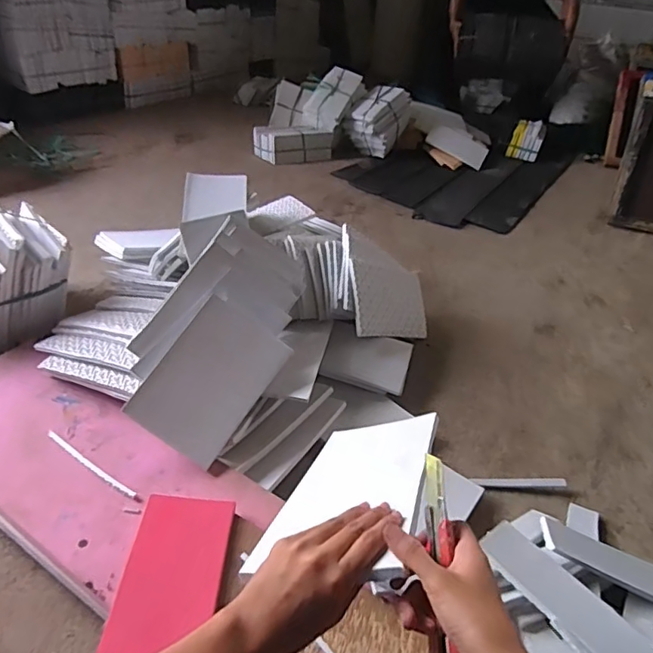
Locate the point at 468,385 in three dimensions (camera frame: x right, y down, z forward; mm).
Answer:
(316, 131, 1180)

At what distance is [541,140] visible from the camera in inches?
98.93

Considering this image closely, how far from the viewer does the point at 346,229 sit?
4.012 feet

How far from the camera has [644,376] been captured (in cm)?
129.6

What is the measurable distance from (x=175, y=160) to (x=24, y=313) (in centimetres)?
128.4

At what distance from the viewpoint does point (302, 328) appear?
1.119 meters

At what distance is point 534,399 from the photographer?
1.191m

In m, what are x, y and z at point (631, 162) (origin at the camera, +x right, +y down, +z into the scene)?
(1.127, -0.609, 1.956)

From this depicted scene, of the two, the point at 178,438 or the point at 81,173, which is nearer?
the point at 178,438

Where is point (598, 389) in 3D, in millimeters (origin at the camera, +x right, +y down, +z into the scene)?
(630, 145, 1226)

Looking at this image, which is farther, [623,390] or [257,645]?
[623,390]

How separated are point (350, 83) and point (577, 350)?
156.0cm

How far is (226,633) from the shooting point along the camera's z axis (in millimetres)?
358

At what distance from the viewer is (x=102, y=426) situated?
94.9cm

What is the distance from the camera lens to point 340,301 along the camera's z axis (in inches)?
45.42

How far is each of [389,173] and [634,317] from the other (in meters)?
1.071

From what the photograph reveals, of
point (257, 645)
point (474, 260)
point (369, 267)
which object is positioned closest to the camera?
point (257, 645)

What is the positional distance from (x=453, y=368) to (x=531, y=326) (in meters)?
0.337

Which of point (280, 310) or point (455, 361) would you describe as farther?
point (455, 361)

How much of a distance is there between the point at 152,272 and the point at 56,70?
1729 mm

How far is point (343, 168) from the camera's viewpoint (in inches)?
87.74

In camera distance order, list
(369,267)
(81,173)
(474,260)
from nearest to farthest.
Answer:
(369,267)
(474,260)
(81,173)

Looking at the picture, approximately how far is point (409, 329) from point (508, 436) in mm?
341
